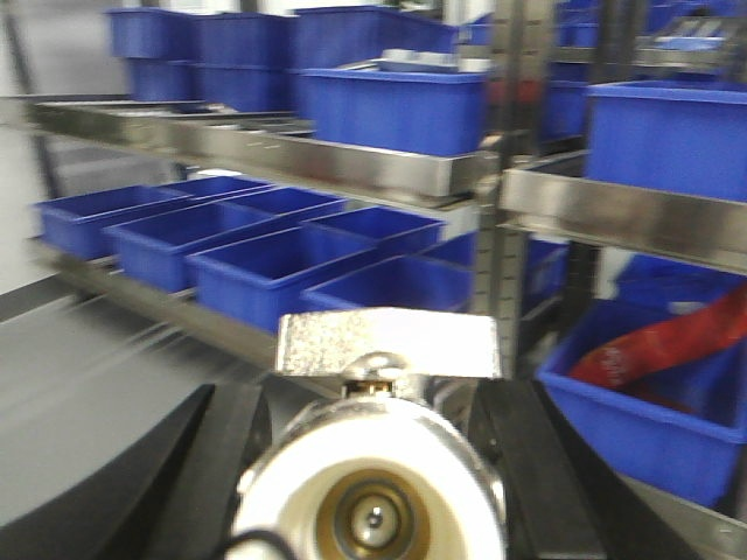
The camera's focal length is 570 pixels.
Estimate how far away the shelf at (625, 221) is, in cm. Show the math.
True size ~ 9.5 cm
Endpoints: (621, 247), (631, 187)
Apparent size = sqrt((631 - 621)**2 + (247 - 187)**2) = 61 px
Depth = focal length * true size / apparent size = 570 * 9.5 / 61 = 88.8 cm
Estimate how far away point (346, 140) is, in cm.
124.2
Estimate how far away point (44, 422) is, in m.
1.767
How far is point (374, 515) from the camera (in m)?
0.112
